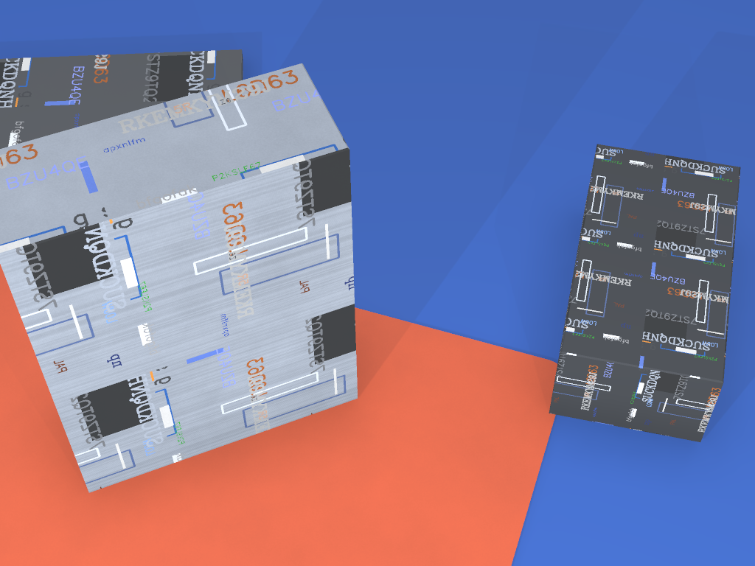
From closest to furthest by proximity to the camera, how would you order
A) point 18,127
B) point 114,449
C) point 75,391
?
point 75,391 < point 114,449 < point 18,127

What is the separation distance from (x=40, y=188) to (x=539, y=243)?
37.1 cm

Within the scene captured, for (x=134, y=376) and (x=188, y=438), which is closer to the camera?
(x=134, y=376)

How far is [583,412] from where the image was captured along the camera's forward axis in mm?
755

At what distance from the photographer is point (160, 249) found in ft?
1.96

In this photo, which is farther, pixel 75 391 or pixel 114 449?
pixel 114 449

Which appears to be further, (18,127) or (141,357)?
(18,127)

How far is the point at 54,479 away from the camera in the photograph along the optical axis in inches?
29.12

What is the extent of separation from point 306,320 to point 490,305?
168mm

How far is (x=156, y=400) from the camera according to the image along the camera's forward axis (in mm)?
690

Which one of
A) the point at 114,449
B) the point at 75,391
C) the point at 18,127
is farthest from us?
the point at 18,127

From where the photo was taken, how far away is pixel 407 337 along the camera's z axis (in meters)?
0.80

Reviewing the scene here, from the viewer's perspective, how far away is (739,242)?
846mm

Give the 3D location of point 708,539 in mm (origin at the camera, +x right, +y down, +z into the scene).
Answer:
(186, 144, 716)

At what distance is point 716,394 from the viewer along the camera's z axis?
27.97 inches

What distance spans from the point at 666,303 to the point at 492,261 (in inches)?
5.54

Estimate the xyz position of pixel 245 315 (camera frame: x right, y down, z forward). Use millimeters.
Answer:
(-69, 17, 663)

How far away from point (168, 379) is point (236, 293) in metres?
0.07

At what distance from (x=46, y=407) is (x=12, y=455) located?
0.120ft

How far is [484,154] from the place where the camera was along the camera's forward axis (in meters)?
0.90

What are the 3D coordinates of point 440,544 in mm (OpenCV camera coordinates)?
(35, 146, 714)

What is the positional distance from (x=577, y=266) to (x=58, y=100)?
1.315 ft

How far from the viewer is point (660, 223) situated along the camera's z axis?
0.77 meters
